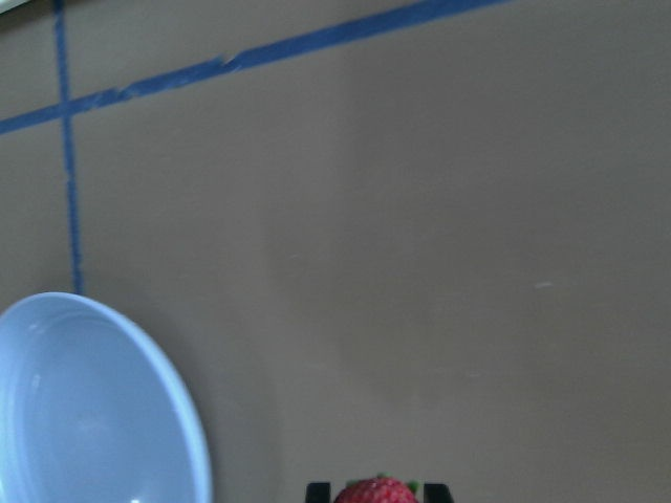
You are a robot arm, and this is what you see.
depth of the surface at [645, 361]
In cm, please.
Estimated at 18cm.
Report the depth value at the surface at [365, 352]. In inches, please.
It's roughly 9in from the lens.
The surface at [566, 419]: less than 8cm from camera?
no
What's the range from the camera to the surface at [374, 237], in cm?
The surface at [374, 237] sits about 23cm away.
